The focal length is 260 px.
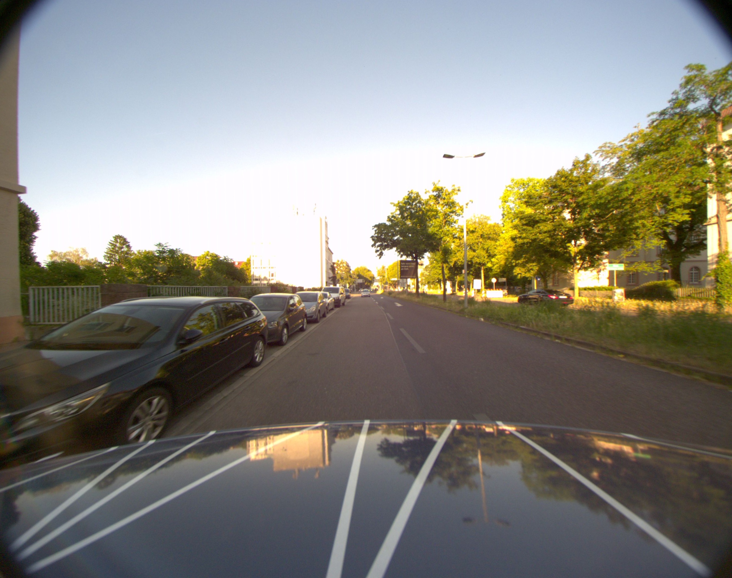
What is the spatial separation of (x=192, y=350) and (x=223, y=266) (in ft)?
97.9

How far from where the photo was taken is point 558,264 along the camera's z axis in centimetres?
3068

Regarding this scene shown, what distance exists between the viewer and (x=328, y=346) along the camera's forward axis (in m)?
7.63

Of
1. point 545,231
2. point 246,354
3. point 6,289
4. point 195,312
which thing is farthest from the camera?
point 545,231

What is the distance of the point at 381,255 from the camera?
101 ft

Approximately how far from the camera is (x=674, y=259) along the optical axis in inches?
953

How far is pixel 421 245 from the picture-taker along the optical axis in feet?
66.3

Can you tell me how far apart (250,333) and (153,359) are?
219 centimetres

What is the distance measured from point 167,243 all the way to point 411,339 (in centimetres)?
2941

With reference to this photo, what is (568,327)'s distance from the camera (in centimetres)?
725

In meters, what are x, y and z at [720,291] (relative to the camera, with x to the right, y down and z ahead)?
(17.13, 0.00, 12.48)

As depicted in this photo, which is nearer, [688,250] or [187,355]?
[187,355]

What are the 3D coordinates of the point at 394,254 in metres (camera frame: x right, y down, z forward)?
(3.02, -4.16, 28.75)

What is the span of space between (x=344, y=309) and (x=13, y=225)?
16781mm

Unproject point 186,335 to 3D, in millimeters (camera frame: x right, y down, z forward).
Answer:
(-3416, 831, 4849)

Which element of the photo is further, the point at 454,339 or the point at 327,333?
the point at 327,333

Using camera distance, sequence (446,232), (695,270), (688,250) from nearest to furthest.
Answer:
(446,232)
(688,250)
(695,270)

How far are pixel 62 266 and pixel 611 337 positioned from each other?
1746 inches

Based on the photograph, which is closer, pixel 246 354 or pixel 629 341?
pixel 246 354

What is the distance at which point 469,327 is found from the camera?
1008cm

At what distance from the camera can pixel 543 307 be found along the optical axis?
9.38 metres

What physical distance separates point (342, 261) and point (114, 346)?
7668 cm

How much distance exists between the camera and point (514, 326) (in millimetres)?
8799
